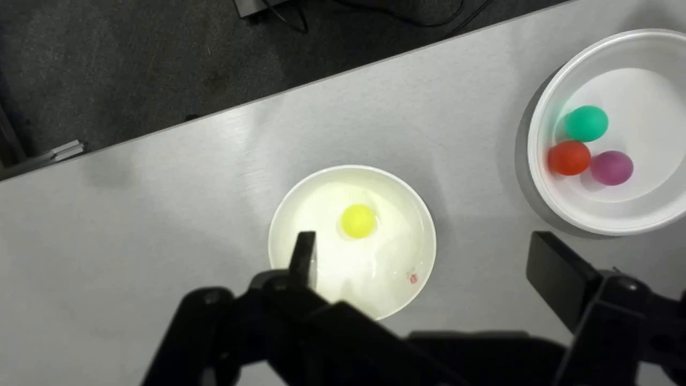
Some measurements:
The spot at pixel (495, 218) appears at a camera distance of 48cm.
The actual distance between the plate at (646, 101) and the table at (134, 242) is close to 63cm.
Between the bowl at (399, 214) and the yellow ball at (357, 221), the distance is 5cm.
